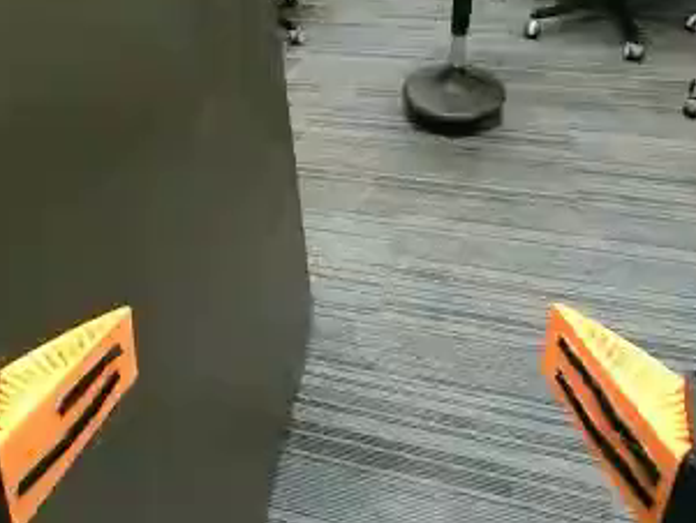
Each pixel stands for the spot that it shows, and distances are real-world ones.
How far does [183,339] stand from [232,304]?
0.133 m

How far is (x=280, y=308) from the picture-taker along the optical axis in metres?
0.910

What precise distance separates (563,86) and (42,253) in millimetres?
1821

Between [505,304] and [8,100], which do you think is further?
[505,304]

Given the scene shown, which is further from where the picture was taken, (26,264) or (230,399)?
(230,399)

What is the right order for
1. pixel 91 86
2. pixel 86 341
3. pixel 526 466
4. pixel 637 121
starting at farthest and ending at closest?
pixel 637 121, pixel 526 466, pixel 91 86, pixel 86 341

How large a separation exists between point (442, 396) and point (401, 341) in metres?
0.144

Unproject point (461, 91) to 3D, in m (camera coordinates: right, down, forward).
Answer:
(0.345, -0.523, 1.641)

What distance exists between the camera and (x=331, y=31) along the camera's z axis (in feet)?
6.976

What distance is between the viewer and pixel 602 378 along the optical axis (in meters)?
0.152

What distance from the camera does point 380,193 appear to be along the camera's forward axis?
1.497 meters

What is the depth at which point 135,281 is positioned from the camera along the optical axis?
437mm

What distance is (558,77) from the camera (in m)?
1.836

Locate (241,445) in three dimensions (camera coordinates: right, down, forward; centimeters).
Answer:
(-14.8, 24.8, 78.2)

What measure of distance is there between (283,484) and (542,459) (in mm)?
459

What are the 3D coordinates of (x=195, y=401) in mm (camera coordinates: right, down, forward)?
(-161, 144, 591)

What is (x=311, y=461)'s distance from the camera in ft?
3.405

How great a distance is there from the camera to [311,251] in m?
1.370

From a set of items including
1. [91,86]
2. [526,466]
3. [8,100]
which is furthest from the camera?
[526,466]

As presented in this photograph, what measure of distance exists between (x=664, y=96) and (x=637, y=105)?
4.49 inches

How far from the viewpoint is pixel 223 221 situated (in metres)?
0.604

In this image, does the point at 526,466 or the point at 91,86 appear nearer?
the point at 91,86

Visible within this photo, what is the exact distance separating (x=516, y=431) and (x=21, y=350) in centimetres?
93.1
